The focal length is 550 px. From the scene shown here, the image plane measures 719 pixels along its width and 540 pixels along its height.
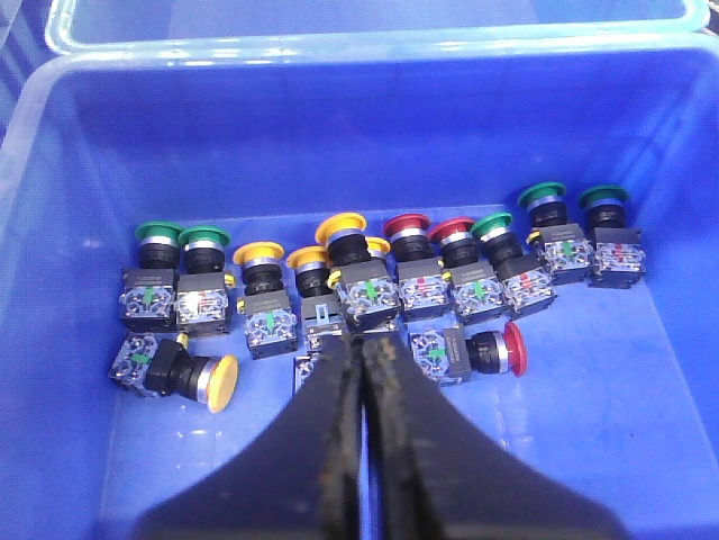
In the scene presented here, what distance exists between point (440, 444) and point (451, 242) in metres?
0.35

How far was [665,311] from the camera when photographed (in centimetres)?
41.4

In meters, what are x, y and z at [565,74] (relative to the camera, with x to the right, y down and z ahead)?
(0.132, -0.109, 0.356)

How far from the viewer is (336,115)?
36.4 cm

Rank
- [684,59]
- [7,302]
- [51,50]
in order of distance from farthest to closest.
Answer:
1. [684,59]
2. [51,50]
3. [7,302]

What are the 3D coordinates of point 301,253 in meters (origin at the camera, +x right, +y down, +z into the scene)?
(-0.042, 0.006, 0.397)

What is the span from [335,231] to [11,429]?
0.22m

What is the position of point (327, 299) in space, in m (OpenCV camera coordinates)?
(-0.023, 0.038, 0.384)

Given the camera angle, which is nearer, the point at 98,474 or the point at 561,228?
the point at 98,474

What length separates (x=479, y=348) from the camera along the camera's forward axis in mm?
379

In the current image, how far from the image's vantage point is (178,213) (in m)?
0.43

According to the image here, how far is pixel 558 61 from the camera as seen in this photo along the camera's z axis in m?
0.35

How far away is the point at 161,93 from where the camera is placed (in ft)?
1.10

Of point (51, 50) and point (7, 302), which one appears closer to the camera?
point (7, 302)

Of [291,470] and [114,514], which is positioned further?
[114,514]

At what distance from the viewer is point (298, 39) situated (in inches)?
13.28

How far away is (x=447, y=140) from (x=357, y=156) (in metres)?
0.07

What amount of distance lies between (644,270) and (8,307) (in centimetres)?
40.4

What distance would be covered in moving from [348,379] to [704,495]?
36.8 centimetres

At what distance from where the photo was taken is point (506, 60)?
0.34m

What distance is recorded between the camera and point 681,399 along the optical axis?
388 millimetres

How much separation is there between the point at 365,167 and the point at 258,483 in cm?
35.9

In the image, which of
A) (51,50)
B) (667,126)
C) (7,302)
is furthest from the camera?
(667,126)
